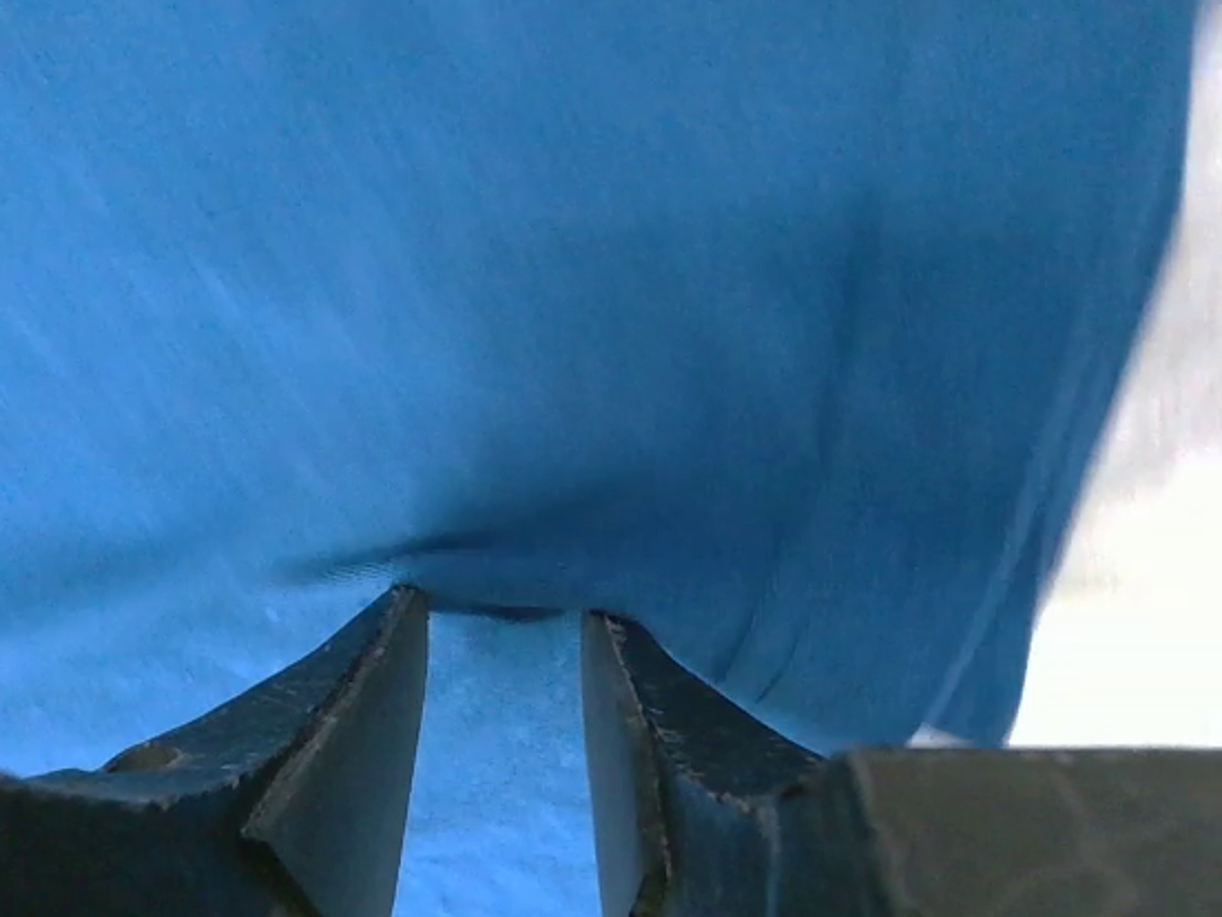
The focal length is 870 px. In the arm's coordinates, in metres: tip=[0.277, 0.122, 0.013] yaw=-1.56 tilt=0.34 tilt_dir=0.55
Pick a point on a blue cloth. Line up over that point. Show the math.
Blue cloth: pixel (698, 302)
Going straight down, the gripper lands at: (500, 604)
Offset right in the picture ≈ 0.028 m
Offset up in the picture ≈ 0.056 m
Picture right, in the arm's axes = (cos(yaw), sin(yaw)) = (cos(-1.56), sin(-1.56)) = (0.011, -1.000)
Picture up, in the arm's axes = (-sin(yaw), cos(yaw)) = (1.000, 0.011)
Move = offset right × picture right + offset up × picture up = 0.028 × (0.011, -1.000) + 0.056 × (1.000, 0.011) = (0.056, -0.027) m
New position = tip + move = (0.277, 0.122) + (0.056, -0.027) = (0.333, 0.095) m
Length of the move = √(0.056² + (-0.027)²) = 0.062 m
Lined up before the move (within 0.02 m)? 0.062 ≥ 0.02, so no
